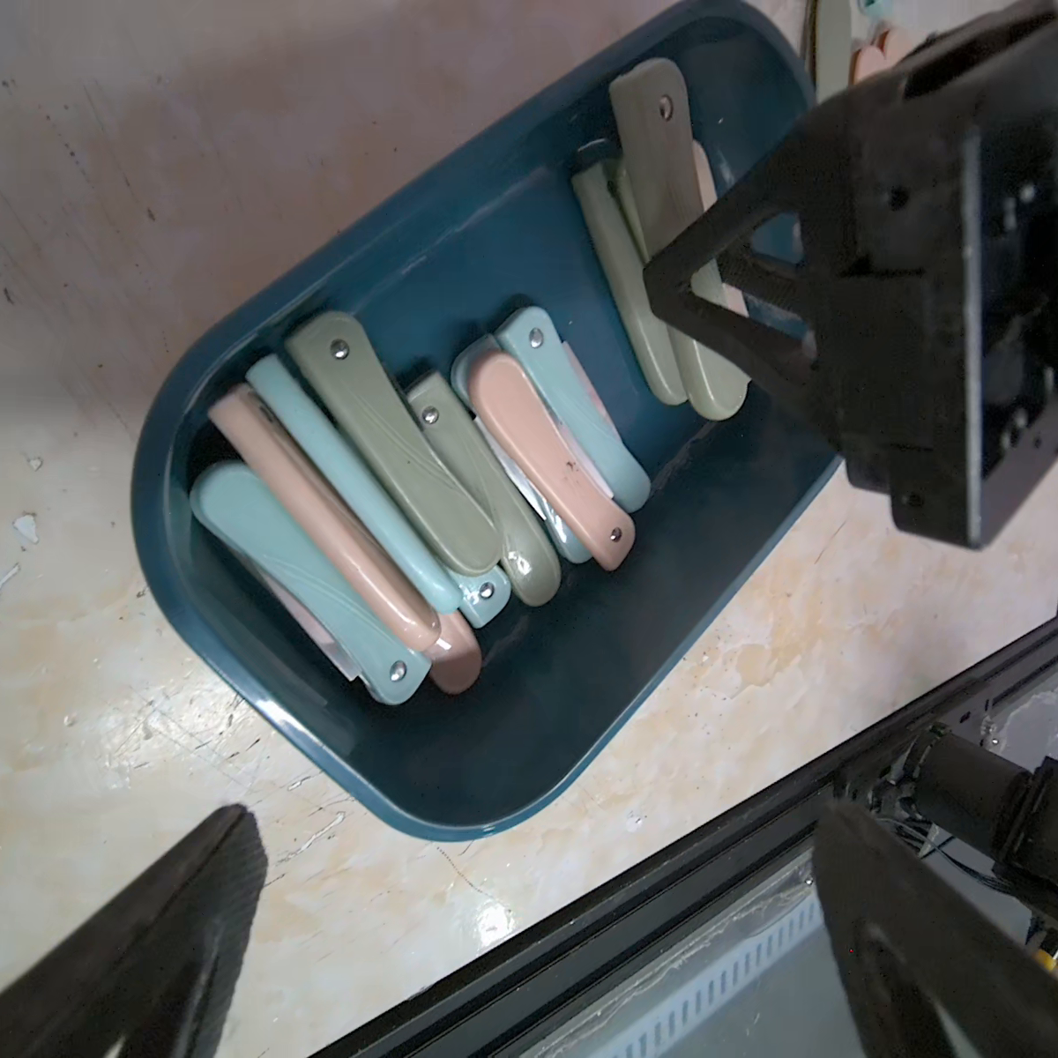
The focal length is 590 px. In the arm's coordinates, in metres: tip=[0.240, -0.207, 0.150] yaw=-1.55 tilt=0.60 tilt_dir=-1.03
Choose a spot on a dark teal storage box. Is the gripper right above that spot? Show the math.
Dark teal storage box: pixel (473, 244)
Where the gripper would land: (355, 630)
Offset right in the picture ≈ 0.054 m
Offset up in the picture ≈ 0.117 m
Picture right, in the arm's axes = (cos(yaw), sin(yaw)) = (cos(-1.55), sin(-1.55)) = (0.021, -1.000)
Picture up, in the arm's axes = (-sin(yaw), cos(yaw)) = (1.000, 0.021)
Move = offset right · picture right + offset up · picture up = 0.054 · (0.021, -1.000) + 0.117 · (1.000, 0.021) = (0.118, -0.052) m
Goal = tip + move = (0.240, -0.207) + (0.118, -0.052) = (0.358, -0.259) m
Length of the move = √(0.118² + (-0.052)²) = 0.129 m
Lined up (within 0.02 m)? 0.129 ≥ 0.02, so no
